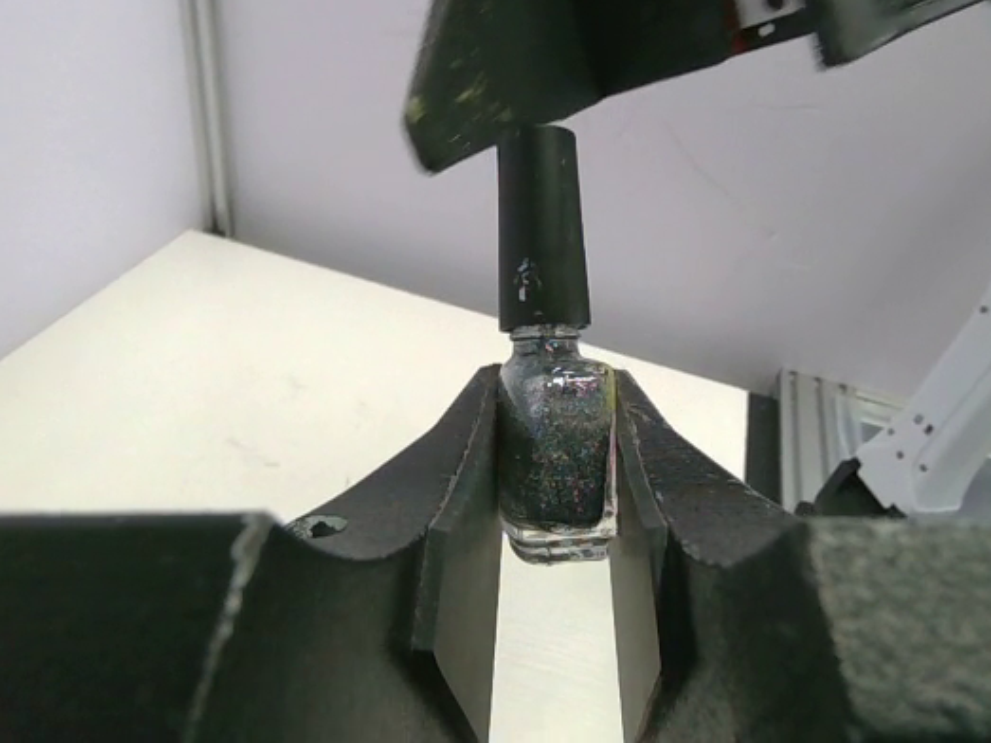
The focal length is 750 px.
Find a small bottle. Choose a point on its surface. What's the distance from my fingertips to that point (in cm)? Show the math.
Where the fingertips would meet: pixel (556, 385), depth ≈ 14.9 cm
Small bottle: pixel (554, 393), depth ≈ 12.1 cm
Forward = object depth − fingertip depth = 12.1 − 14.9 = -2.8 cm
Right of the fingertips ≈ 0.0 cm
Down from the fingertips ≈ -0.2 cm
Total distance = √(forward² + right² + down²) = √((-2.8)² + 0.0² + (-0.2)²) = 2.8 cm
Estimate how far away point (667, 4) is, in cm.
19.4
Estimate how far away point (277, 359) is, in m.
0.748
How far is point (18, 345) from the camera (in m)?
0.698
